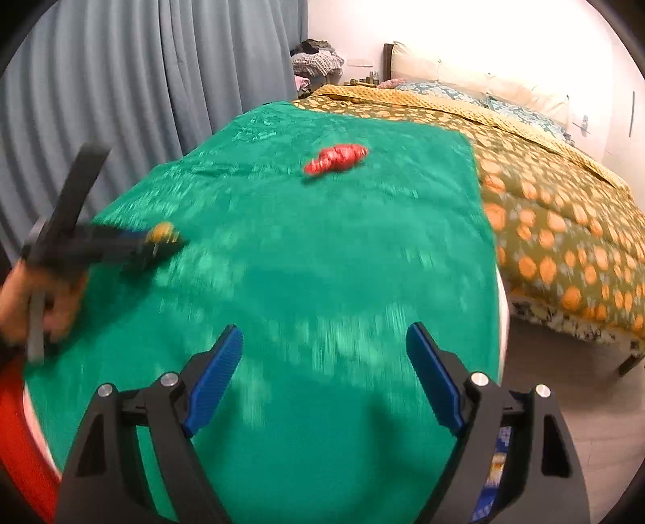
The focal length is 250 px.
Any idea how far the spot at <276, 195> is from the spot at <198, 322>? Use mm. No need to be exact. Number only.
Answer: 204
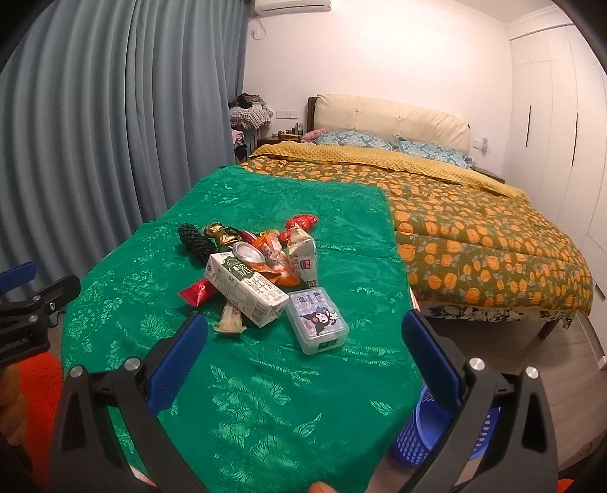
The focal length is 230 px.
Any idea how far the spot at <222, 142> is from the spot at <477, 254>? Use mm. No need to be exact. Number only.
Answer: 2023
